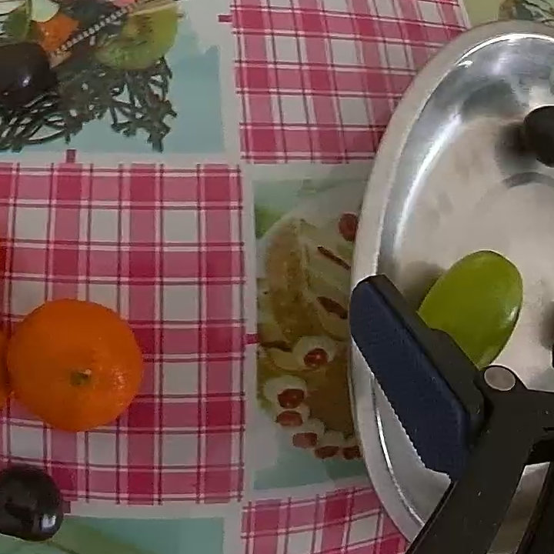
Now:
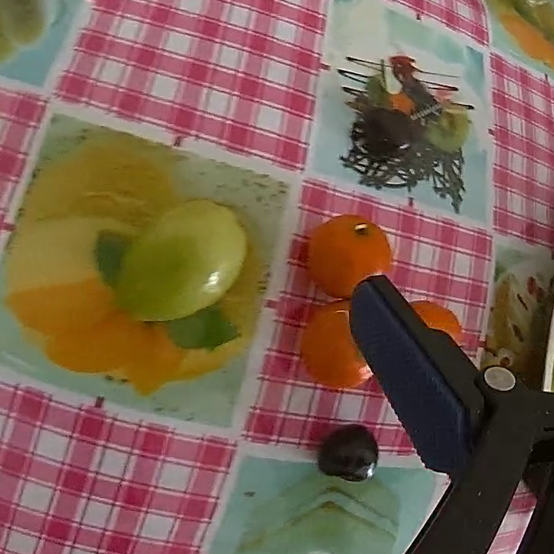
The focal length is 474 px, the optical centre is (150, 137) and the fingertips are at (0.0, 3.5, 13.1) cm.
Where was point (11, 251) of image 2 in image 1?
out of view
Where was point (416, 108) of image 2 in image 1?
[82, 26]
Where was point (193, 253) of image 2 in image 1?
out of view
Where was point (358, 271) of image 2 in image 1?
out of view
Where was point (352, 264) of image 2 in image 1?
out of view
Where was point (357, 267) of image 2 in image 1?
out of view
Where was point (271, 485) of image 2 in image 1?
out of view
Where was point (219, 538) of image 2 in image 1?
out of view
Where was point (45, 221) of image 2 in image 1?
out of view
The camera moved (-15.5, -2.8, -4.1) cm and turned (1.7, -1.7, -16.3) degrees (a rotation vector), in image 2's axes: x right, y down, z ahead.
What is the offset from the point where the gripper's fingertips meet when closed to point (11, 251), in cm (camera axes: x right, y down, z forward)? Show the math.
Same point in image 1: out of view, so can't triangulate
Estimated depth ≈ 18.7 cm
Right of the camera ≈ -5.8 cm
Down from the camera ≈ 4.8 cm
From the fingertips = (right, down, depth) − fingertips = (-5.8, 4.8, 18.7) − (0.0, 3.5, 13.1) = (-5.8, 1.3, 5.6) cm
Would the fingertips close on that exact spot? no
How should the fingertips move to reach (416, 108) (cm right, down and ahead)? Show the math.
Same point in image 1: (82, 26)
Lens distortion: too large to triangulate
Estimated depth ≈ 22.9 cm
Right of the camera ≈ 14.5 cm
Down from the camera ≈ -1.6 cm
From the fingertips = (right, down, depth) − fingertips = (14.5, -1.6, 22.9) − (0.0, 3.5, 13.1) = (14.5, -5.1, 9.8) cm
Would the fingertips close on that exact spot? no
